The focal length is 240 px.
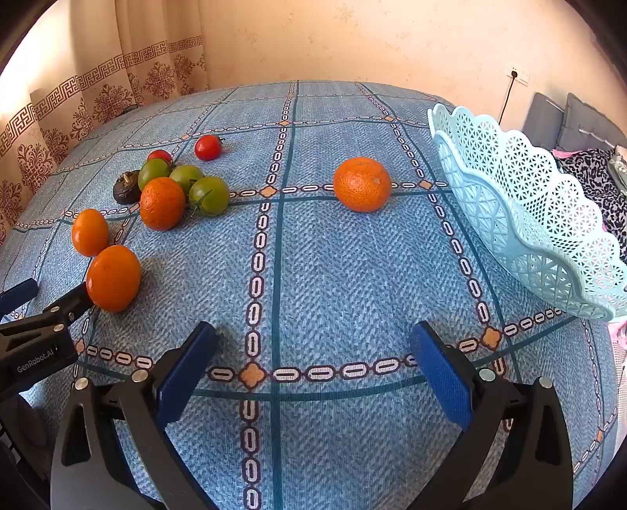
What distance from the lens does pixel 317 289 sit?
0.13m

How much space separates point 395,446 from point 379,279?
86 millimetres

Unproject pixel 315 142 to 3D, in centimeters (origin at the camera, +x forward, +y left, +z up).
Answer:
(21.6, -0.2, 10.9)

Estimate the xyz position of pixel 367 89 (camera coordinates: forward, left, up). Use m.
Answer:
(0.352, -0.098, 0.296)

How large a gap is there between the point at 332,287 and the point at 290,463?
0.09 meters

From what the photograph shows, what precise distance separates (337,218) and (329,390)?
10.5 centimetres

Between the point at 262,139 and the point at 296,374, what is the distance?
22.1 centimetres

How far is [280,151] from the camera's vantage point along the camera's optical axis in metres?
0.21

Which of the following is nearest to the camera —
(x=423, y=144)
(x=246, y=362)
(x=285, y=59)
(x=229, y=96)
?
(x=246, y=362)

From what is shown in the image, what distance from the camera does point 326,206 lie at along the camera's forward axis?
0.17m

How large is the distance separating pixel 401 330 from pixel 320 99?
336 mm

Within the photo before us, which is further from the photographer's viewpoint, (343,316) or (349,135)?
(349,135)

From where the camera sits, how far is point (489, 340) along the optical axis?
3.90 inches

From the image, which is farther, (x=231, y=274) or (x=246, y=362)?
(x=231, y=274)

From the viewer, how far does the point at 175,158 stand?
21.6 centimetres

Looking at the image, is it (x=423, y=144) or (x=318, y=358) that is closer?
(x=318, y=358)

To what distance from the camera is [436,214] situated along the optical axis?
15.7 centimetres

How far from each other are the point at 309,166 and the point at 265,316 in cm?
13.2

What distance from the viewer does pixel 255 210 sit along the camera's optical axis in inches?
6.43

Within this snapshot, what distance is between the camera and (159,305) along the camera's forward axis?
0.12 meters

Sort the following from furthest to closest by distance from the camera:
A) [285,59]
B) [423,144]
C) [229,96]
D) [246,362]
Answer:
[285,59] → [229,96] → [423,144] → [246,362]

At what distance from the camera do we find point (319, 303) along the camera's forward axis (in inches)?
4.73

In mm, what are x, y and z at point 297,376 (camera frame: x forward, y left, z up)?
(98, 7, -54)
